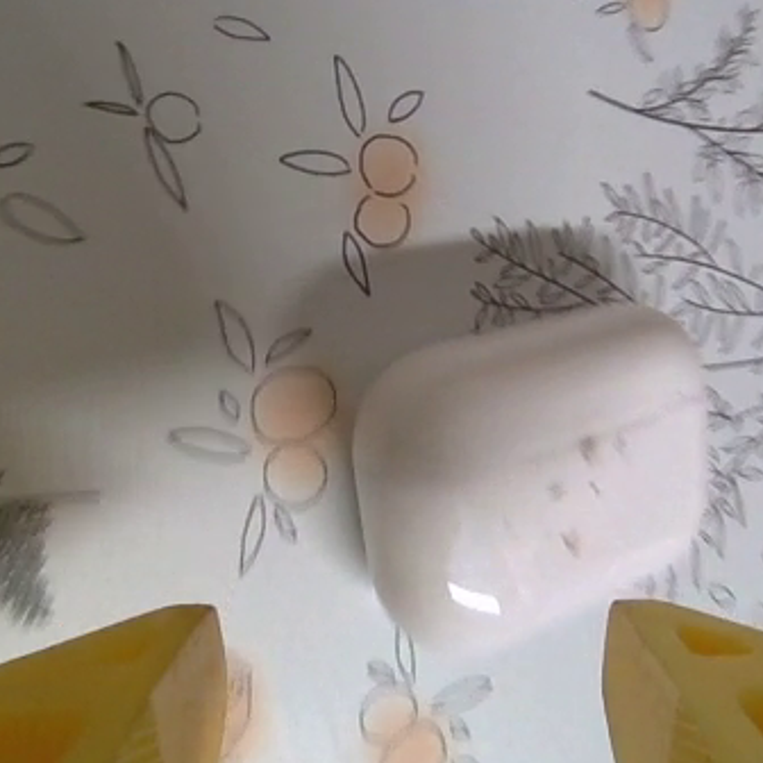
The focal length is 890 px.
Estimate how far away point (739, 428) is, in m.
0.17
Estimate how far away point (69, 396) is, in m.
0.11
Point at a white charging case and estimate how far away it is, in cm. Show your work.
Pixel: (532, 478)
Opposite edges: (501, 330), (570, 614)
Size in pixels = √((570 − 501)² + (614 − 330)²) = 292 px
Physical size ≈ 4.2 cm
Distance from the camera = focal length × physical size ÷ size in pixels = 890 × 4.2 ÷ 292 = 12.8 cm
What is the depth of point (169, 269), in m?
0.11
